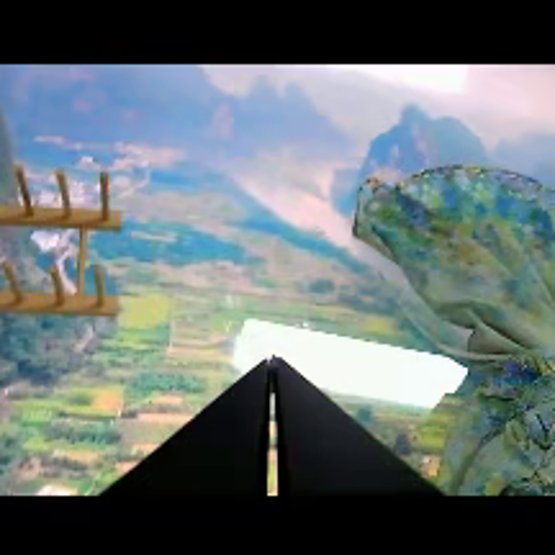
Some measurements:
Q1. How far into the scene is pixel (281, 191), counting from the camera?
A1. 72 cm, roughly.

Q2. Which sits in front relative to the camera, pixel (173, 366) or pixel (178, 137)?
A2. The nearer one is pixel (173, 366).

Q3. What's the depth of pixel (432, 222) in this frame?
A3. The depth is 74 cm.

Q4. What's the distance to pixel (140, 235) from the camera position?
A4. That's 65 cm.

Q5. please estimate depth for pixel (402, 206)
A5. I'd say 74 cm.

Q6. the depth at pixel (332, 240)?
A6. I'd estimate 70 cm.

